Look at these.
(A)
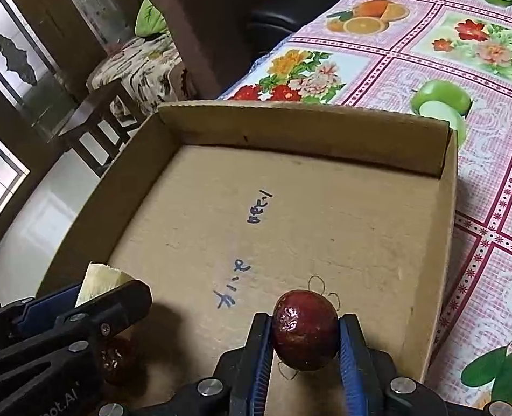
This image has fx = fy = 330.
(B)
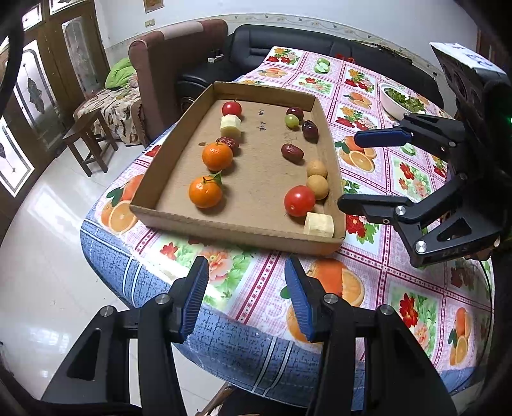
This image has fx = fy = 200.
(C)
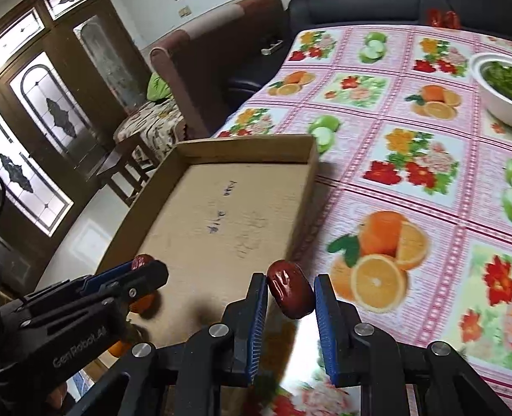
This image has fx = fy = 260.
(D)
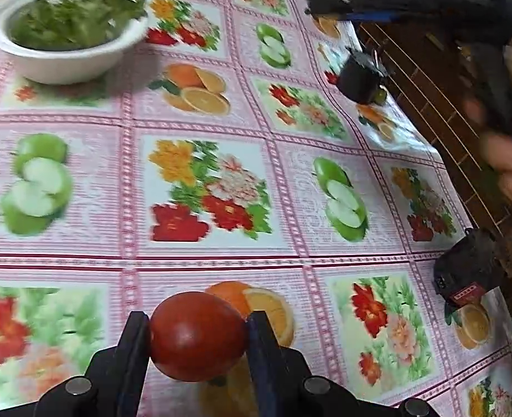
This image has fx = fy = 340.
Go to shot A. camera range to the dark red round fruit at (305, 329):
100 millimetres
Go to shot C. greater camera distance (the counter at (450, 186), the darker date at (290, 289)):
the counter
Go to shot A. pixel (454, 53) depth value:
215 millimetres
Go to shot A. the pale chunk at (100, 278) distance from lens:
146 millimetres
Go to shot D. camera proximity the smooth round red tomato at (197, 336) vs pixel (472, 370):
the smooth round red tomato at (197, 336)
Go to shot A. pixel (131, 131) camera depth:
1910 millimetres
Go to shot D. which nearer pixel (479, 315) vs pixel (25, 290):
pixel (25, 290)
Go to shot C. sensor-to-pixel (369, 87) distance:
330 millimetres
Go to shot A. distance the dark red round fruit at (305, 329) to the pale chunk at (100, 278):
102 millimetres
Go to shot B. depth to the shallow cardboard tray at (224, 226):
159 millimetres
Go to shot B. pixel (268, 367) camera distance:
126 millimetres
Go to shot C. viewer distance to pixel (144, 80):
2818 millimetres
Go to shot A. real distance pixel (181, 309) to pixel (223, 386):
103 millimetres
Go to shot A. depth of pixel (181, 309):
169 millimetres
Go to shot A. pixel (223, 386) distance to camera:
72 millimetres
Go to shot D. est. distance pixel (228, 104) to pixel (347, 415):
294 millimetres
